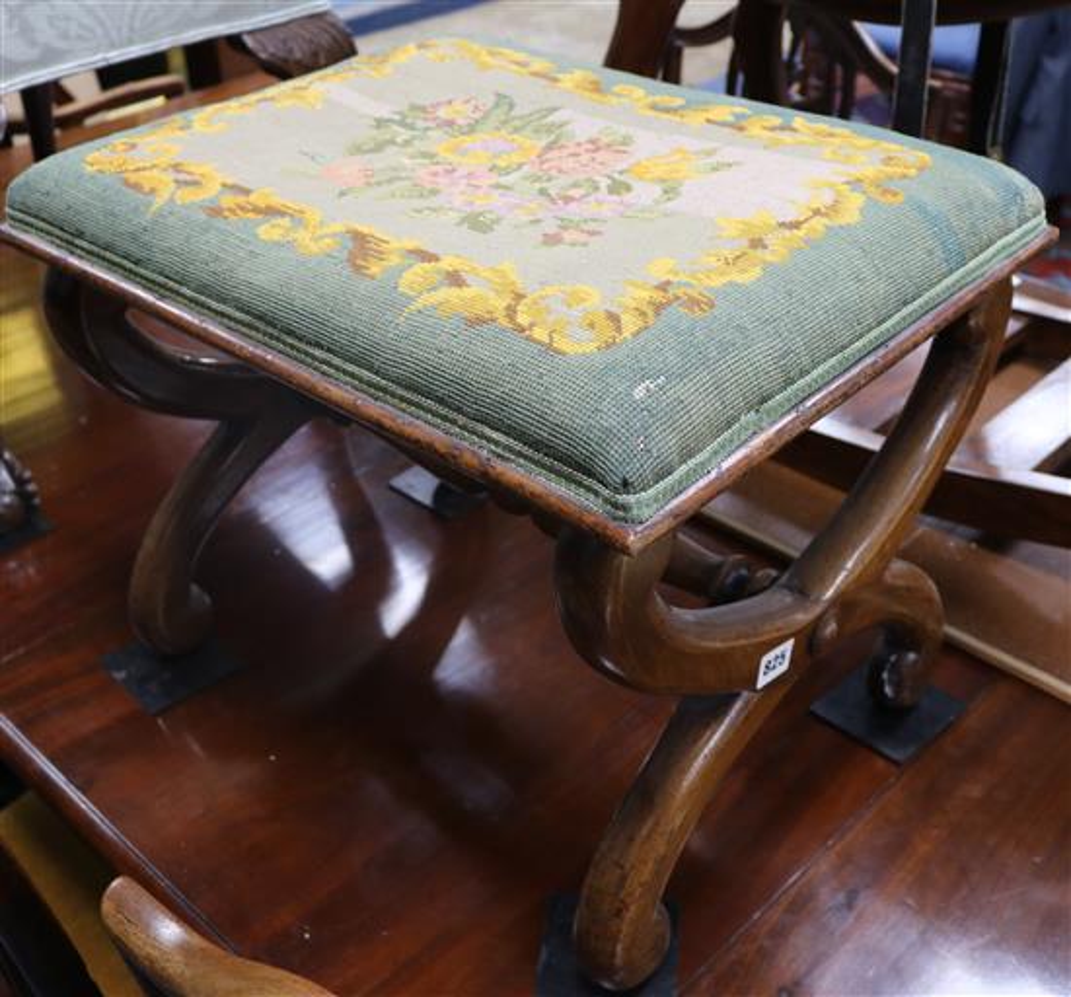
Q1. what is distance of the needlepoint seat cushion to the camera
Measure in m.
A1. Roughly 1.07 m.

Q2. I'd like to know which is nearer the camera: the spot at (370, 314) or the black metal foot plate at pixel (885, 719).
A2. The spot at (370, 314), I think.

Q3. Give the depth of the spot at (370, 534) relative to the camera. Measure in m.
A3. I'd estimate 1.61 m.

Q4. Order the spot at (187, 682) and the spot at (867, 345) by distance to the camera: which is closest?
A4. Closer: the spot at (867, 345)

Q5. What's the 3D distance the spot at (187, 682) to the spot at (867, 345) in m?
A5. Looks like 0.62 m.

